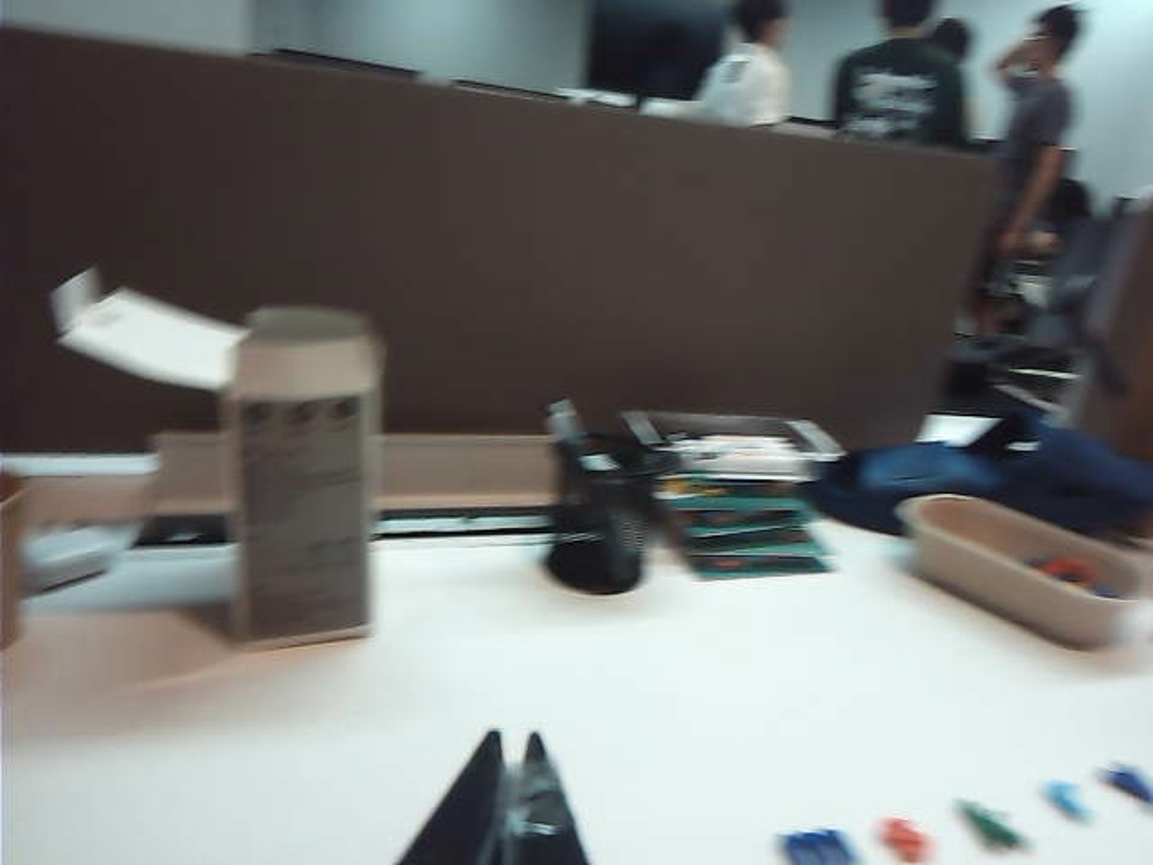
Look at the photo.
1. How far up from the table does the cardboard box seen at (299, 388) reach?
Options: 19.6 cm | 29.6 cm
19.6 cm
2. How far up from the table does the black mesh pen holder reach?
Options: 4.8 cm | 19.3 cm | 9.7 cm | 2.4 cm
9.7 cm
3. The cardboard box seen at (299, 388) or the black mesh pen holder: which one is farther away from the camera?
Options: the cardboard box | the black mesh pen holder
the black mesh pen holder
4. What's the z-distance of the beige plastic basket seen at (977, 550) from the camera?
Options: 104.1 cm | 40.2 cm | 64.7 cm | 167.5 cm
64.7 cm
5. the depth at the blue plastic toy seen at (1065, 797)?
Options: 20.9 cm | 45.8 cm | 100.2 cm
45.8 cm
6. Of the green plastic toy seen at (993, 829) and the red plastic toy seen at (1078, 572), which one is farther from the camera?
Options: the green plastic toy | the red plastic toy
the red plastic toy
